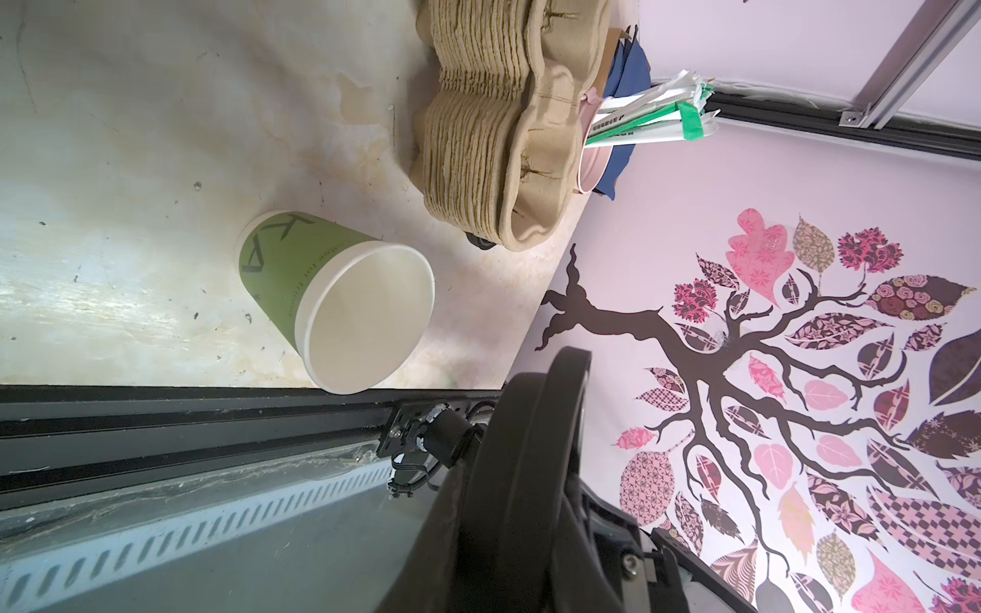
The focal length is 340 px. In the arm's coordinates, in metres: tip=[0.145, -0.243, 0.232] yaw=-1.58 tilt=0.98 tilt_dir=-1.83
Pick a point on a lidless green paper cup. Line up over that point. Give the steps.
Lidless green paper cup: pixel (318, 295)
Where the gripper would land: (162, 239)
Offset right in the picture ≈ 0.023 m
Offset up in the picture ≈ -0.004 m
Picture right, in the arm's axes = (cos(yaw), sin(yaw)) = (cos(-1.58), sin(-1.58)) = (-0.009, -1.000)
Picture up, in the arm's axes = (-sin(yaw), cos(yaw)) = (1.000, -0.009)
Move = offset right × picture right + offset up × picture up = 0.023 × (-0.009, -1.000) + (-0.004) × (1.000, -0.009) = (-0.004, -0.023) m
Goal = tip + move = (0.145, -0.243) + (-0.004, -0.023) = (0.141, -0.266) m
Distance to move = √((-0.004)² + (-0.023)²) = 0.023 m
Already lined up (within 0.02 m)? 0.023 ≥ 0.02, so no
